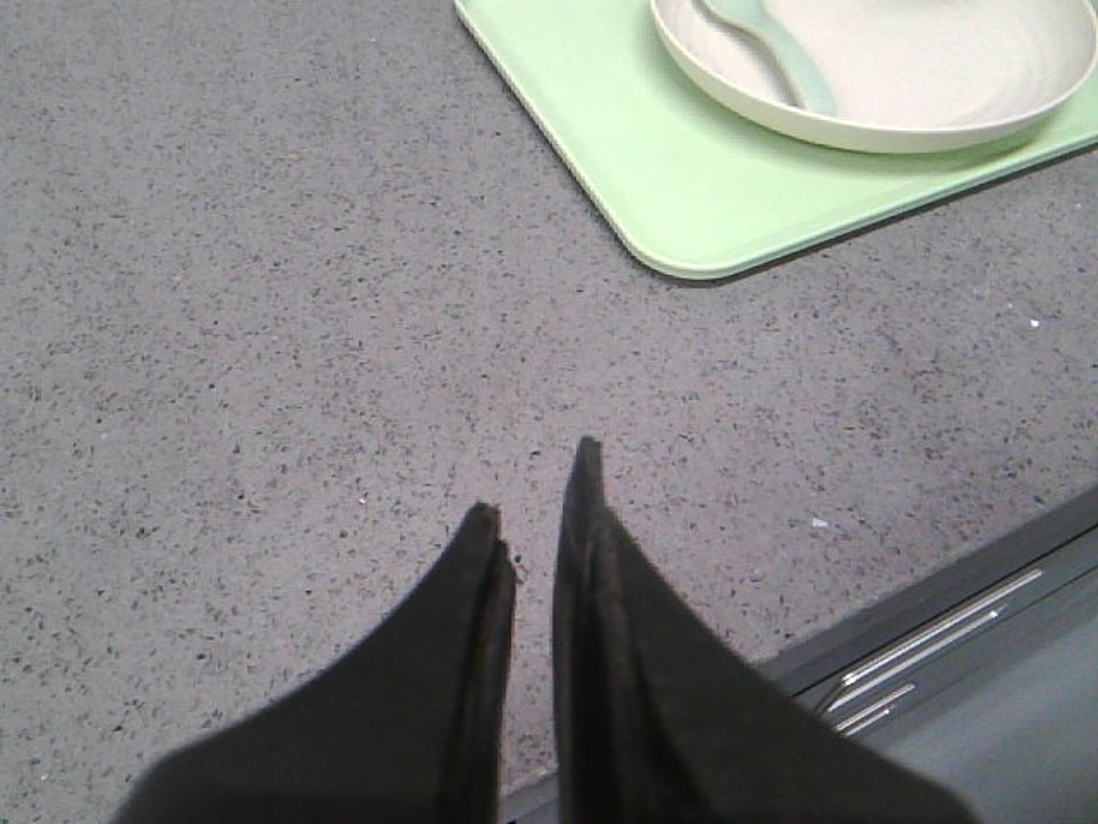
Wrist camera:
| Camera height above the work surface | 26.2 centimeters |
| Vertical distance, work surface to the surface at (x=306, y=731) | 19.3 centimeters |
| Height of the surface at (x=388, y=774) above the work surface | 19.8 centimeters |
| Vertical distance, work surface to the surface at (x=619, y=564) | 16.9 centimeters |
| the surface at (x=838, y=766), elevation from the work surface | 19.3 centimeters |
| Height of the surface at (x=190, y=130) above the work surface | 0.0 centimeters |
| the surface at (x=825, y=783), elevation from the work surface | 19.5 centimeters |
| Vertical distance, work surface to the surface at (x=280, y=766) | 19.7 centimeters |
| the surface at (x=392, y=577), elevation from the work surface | 0.0 centimeters |
